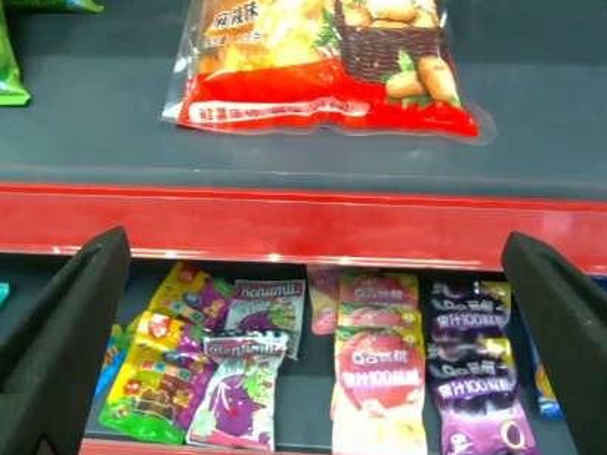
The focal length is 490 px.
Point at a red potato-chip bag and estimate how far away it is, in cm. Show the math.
Pixel: (302, 61)
Endpoints: (178, 58), (452, 67)
Apparent size = √((452 - 178)² + (67 - 58)²) = 274 px
Real size ≈ 16.4 cm
Distance = focal length · real size / apparent size = 490 · 16.4 / 274 = 29.3 cm
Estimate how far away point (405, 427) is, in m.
0.588
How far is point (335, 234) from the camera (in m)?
0.267
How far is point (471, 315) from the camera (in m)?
0.680
